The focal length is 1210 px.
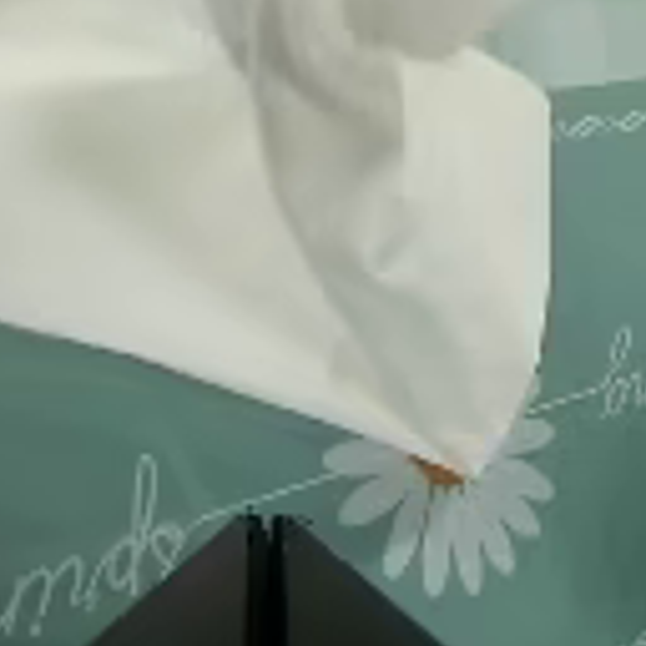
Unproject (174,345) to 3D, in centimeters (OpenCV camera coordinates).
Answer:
(-5.0, 0.8, 40.7)

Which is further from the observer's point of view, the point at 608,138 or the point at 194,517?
the point at 608,138

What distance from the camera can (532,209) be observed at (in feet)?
1.681

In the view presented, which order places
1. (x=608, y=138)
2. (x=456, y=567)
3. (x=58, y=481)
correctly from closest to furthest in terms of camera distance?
(x=58, y=481)
(x=456, y=567)
(x=608, y=138)

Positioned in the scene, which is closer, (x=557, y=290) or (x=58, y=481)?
(x=58, y=481)

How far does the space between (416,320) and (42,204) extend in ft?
0.502

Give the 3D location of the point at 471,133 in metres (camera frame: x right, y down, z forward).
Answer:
(0.060, -0.077, 0.497)

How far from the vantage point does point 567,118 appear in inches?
21.87

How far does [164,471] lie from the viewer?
1.307 feet

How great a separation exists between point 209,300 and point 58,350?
6.0cm

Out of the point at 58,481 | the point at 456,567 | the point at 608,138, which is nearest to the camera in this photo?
the point at 58,481

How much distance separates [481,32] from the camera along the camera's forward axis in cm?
52.5

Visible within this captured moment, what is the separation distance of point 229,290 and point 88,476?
0.279 ft

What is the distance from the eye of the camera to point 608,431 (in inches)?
20.92

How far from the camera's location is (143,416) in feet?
1.303

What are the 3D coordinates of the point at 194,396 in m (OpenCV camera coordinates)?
(-0.044, 0.025, 0.410)

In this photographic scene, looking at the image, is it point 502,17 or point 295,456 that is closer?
point 295,456

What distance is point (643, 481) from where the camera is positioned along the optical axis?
541 millimetres

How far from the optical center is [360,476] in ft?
1.463

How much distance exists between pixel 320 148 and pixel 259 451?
118 millimetres

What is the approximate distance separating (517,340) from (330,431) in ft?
0.321

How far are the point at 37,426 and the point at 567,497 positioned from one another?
238mm

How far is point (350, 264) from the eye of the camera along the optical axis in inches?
17.91
